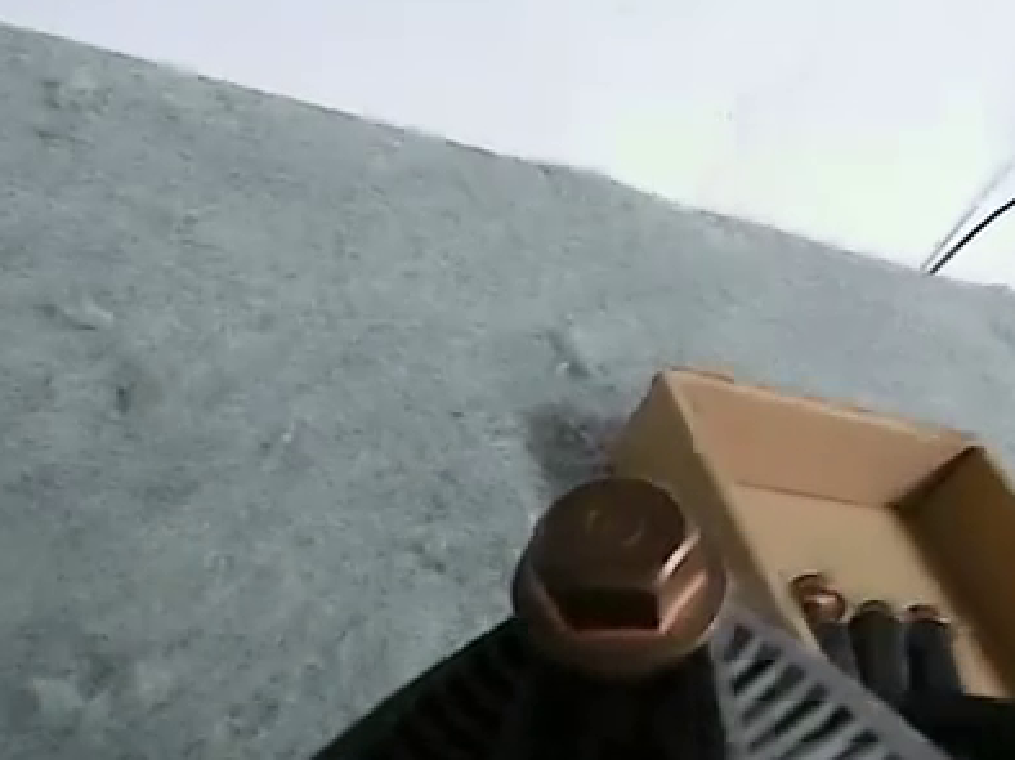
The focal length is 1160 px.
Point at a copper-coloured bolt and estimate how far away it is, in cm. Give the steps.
Location: (619, 583)
Edges: (556, 503), (672, 664)
Apparent size = √((672 − 556)² + (664 − 503)²) = 198 px
True size ≈ 2.0 cm
Distance = focal length × true size / apparent size = 1160 × 2.0 / 198 = 11.7 cm
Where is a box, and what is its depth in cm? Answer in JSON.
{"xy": [797, 485], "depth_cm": 47.7}
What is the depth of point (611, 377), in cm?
47.6
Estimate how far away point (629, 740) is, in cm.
12.0
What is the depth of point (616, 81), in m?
0.57
